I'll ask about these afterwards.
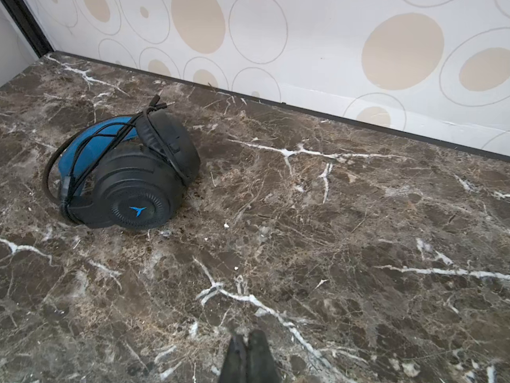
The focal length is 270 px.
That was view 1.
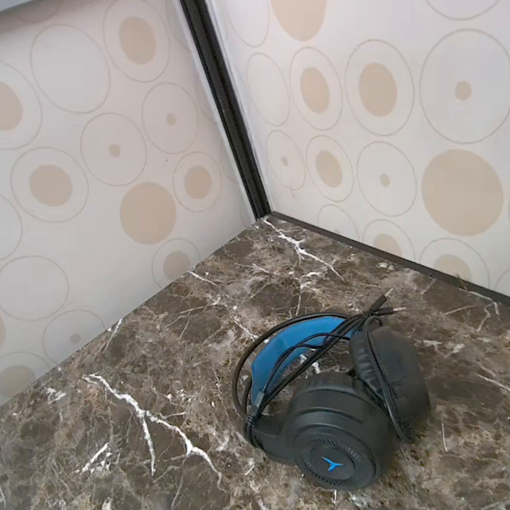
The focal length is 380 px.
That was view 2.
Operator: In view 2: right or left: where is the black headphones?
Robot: right
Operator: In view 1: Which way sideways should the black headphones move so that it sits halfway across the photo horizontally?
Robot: right
